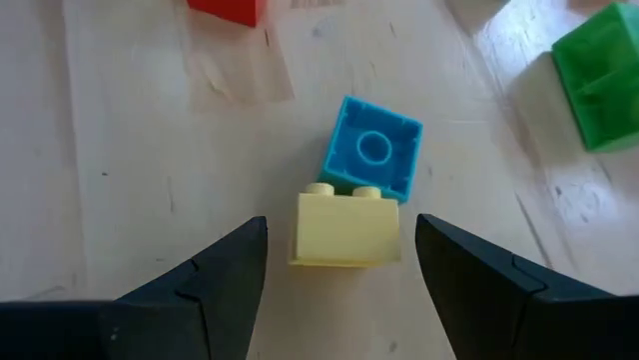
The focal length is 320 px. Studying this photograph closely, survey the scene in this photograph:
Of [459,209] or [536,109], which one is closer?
[459,209]

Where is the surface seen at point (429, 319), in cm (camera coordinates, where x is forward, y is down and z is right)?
(12.6, 5.5, 4.4)

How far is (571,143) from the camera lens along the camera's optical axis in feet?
0.540

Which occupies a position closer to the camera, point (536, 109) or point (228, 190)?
point (228, 190)

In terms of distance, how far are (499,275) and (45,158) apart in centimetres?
15.1

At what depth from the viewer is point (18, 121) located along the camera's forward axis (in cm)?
12.2

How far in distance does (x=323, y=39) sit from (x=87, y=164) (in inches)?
4.53

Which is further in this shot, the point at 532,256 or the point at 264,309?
the point at 532,256

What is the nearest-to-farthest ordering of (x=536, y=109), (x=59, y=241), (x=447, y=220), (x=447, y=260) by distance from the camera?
(x=447, y=260), (x=59, y=241), (x=447, y=220), (x=536, y=109)

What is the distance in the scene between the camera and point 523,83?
172 millimetres

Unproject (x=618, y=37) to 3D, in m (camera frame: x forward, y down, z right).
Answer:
(0.149, -0.065, 0.139)

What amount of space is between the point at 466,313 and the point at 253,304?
0.178ft

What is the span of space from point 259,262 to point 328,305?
0.042 metres

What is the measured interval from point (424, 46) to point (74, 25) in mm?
162

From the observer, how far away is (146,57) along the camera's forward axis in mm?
139

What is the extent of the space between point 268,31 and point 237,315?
128 mm

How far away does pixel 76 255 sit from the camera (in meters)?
0.112

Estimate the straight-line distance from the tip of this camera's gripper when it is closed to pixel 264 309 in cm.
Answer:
4.2

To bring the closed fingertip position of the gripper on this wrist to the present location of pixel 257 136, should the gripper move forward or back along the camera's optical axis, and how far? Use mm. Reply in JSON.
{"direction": "forward", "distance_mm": 27}

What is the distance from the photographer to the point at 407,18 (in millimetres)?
171

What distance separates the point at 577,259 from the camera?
0.476 feet

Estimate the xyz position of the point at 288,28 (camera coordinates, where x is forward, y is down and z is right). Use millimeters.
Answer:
(156, -72, -14)

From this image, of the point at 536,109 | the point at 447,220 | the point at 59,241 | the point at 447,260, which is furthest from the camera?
the point at 536,109

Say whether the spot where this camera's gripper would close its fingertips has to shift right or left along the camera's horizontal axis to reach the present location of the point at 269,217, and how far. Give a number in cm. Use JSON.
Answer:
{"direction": "left", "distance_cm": 3.0}

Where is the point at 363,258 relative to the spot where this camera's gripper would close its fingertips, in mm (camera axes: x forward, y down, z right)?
(-12, 5, 3)

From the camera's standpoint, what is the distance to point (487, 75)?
0.169 m

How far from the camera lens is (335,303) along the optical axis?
4.80 inches
